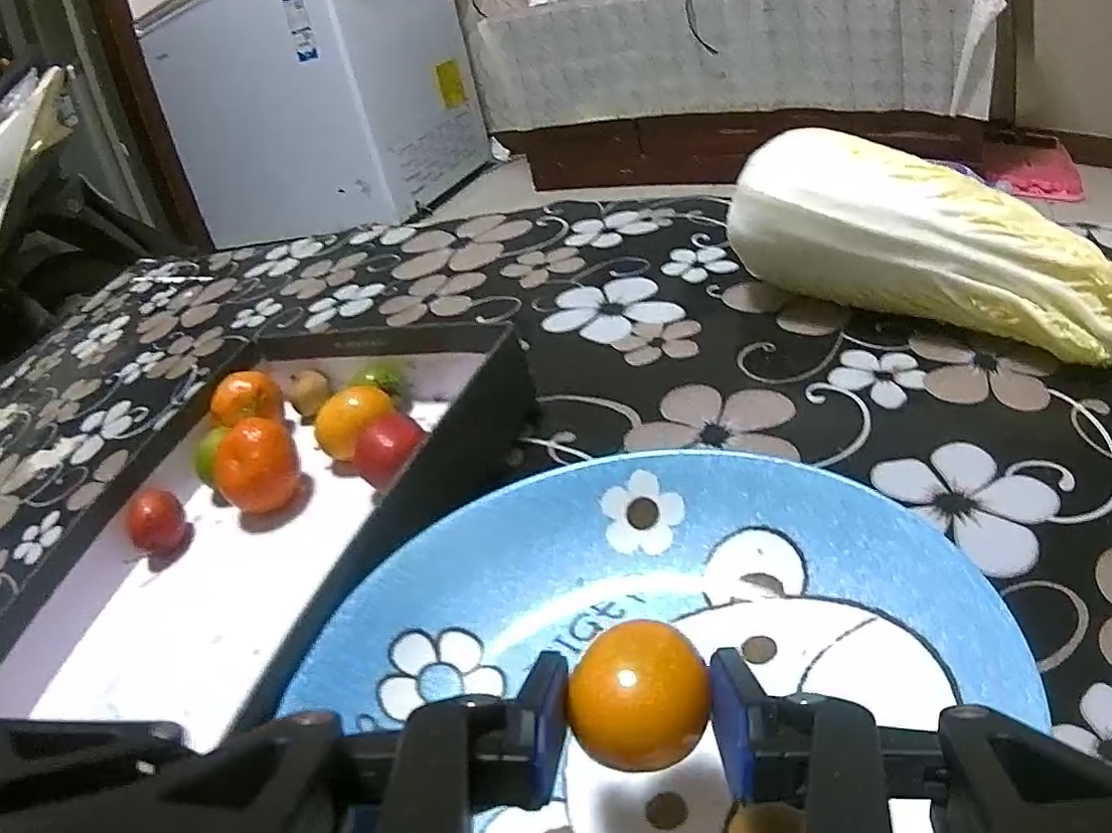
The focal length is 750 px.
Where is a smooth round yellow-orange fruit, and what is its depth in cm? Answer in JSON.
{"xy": [641, 686], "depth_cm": 12.7}
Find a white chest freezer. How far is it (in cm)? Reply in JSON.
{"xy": [311, 73], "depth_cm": 156.5}
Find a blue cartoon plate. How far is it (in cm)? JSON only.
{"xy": [786, 563], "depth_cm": 23.2}
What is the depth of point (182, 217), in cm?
197.0
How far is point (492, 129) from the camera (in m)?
2.195
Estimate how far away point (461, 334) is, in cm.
32.6
